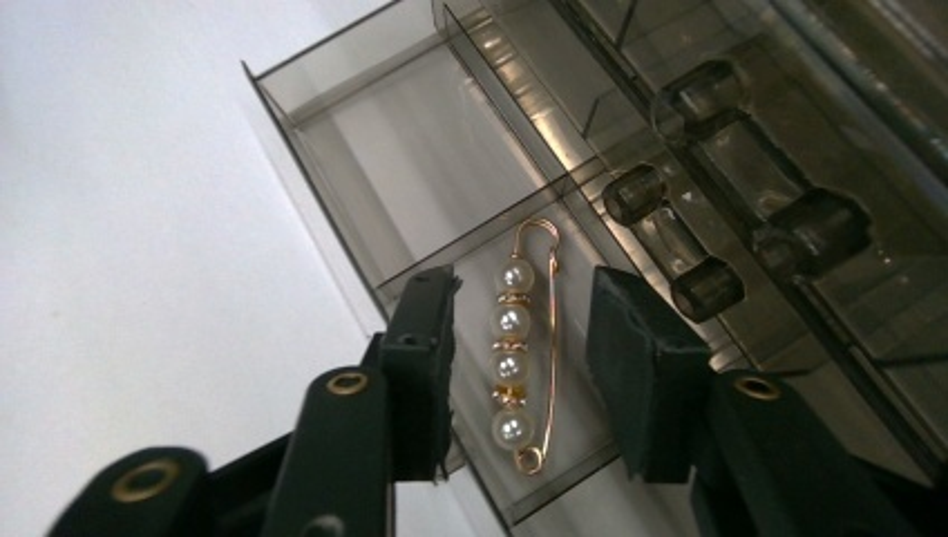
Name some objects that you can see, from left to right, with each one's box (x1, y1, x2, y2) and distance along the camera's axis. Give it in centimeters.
1. clear plastic organizer box: [250, 0, 948, 535]; 7.3 cm
2. pearl safety pin brooch: [490, 219, 559, 474]; 13.7 cm

